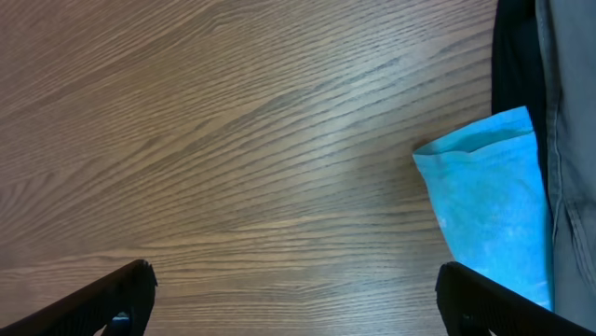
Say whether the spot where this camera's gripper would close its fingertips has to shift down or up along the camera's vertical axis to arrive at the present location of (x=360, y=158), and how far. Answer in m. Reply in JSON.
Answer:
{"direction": "up", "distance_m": 0.043}

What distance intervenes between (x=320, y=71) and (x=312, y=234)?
6.15 inches

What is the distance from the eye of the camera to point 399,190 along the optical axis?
26.8 cm

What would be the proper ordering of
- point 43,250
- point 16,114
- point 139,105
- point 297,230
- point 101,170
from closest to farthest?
1. point 297,230
2. point 139,105
3. point 101,170
4. point 16,114
5. point 43,250

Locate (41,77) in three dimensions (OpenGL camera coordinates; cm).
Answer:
(-32.0, 11.2, -37.7)

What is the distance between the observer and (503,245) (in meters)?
0.239

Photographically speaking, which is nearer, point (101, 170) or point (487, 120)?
point (487, 120)

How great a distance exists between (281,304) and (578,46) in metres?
0.324

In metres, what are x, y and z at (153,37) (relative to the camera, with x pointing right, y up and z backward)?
(-0.150, 0.136, -0.316)

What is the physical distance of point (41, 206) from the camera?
0.423m

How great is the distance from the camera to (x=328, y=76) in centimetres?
26.9

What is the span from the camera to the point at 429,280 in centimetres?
27.4

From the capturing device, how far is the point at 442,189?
249 mm

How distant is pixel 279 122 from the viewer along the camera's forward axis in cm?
29.1

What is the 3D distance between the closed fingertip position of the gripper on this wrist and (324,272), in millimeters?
224

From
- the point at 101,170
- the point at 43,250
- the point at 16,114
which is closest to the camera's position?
the point at 101,170

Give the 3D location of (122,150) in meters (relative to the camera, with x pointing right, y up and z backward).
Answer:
(-0.206, 0.019, -0.358)

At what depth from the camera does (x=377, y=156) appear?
268 mm

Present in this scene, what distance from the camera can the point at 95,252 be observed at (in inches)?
15.95

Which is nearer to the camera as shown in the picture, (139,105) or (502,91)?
(502,91)

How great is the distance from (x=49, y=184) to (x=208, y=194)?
252mm

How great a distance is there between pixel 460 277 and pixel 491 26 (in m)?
0.221

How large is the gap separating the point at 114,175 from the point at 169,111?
120 mm

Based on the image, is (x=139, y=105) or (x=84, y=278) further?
(x=84, y=278)

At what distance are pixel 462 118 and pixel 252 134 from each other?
187 millimetres

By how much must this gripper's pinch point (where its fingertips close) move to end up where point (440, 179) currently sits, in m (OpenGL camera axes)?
(0.120, 0.024, -0.153)

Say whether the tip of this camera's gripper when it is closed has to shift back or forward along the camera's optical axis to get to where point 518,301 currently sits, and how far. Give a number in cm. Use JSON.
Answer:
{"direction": "back", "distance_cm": 2.9}
